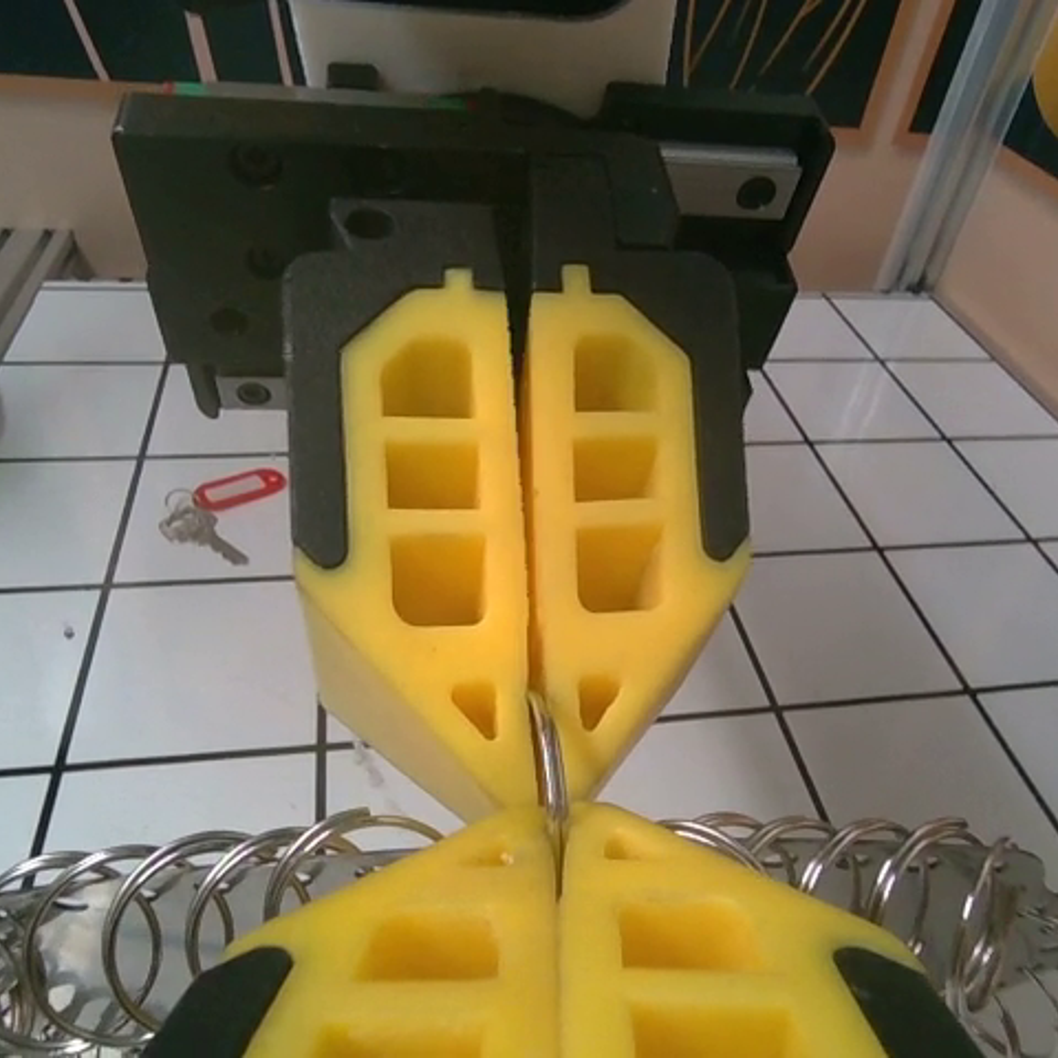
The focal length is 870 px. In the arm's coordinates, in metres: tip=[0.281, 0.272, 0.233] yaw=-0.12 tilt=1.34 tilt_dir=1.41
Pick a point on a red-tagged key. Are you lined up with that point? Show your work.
Red-tagged key: pixel (236, 490)
Where the gripper would land if lowered vertically: below the image
Error right in the image ≈ -0.137 m
Error up in the image ≈ 0.327 m
Image right, in the arm's axes = (cos(yaw), sin(yaw)) = (cos(-0.12), sin(-0.12)) = (0.993, -0.120)
Image up, in the arm's axes = (-sin(yaw), cos(yaw)) = (0.120, 0.993)
Move = error right * image right + error up * image up = -0.137 * (0.993, -0.120) + 0.327 * (0.120, 0.993) = (-0.097, 0.341) m
New position = tip + move = (0.281, 0.272) + (-0.097, 0.341) = (0.184, 0.613) m
Length of the move = sqrt((-0.097)^2 + 0.341^2) = 0.355 m
Lined up (within 0.02 m)? 0.355 >= 0.02, so no
